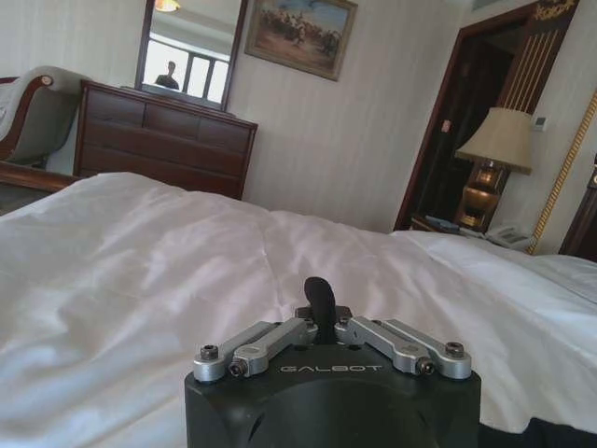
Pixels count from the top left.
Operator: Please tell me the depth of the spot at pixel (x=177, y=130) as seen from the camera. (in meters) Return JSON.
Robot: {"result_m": 2.53}
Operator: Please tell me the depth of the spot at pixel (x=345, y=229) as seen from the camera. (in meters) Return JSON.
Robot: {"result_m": 1.31}
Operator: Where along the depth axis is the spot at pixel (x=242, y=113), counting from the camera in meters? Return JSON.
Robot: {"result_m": 3.06}
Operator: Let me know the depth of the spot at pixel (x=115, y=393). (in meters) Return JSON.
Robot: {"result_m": 0.34}
